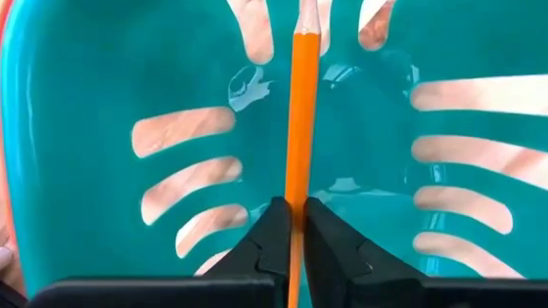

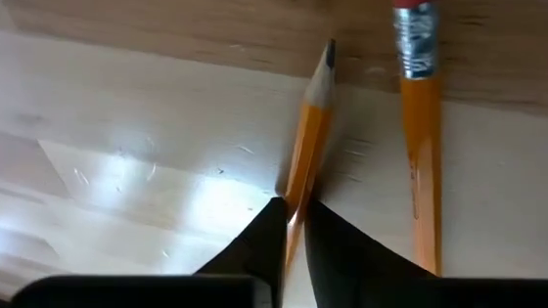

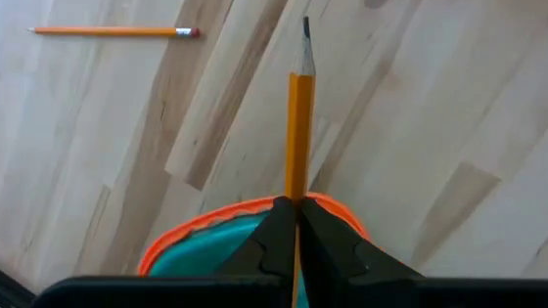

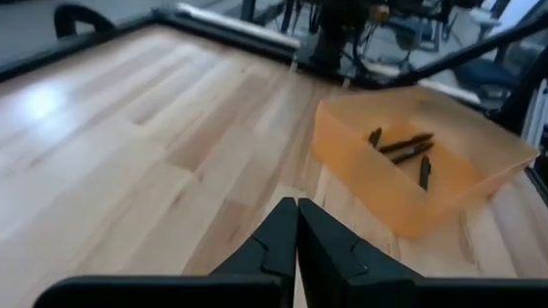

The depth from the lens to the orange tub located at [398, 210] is 32.5 cm.
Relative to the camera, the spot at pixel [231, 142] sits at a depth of 39.8 cm.
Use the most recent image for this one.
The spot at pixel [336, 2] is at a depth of 47.0 cm.
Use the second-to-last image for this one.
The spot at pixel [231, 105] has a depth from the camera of 29.1 cm.
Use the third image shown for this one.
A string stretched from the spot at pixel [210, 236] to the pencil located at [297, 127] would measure 12.9 cm.
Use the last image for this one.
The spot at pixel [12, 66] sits 39.6 cm from the camera.
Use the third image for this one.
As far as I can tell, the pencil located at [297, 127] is 9.8 cm from the camera.
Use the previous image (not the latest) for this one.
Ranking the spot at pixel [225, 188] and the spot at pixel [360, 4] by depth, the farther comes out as the spot at pixel [225, 188].
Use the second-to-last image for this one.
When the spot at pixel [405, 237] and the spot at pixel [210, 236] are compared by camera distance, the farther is the spot at pixel [405, 237].
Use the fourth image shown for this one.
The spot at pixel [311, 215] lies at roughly 8.9 cm from the camera.
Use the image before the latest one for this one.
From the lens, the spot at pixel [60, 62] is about 32.5 cm away.
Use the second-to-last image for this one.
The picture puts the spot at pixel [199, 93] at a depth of 29.6 cm.
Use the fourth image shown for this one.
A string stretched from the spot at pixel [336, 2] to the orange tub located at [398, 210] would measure 31.9 cm.
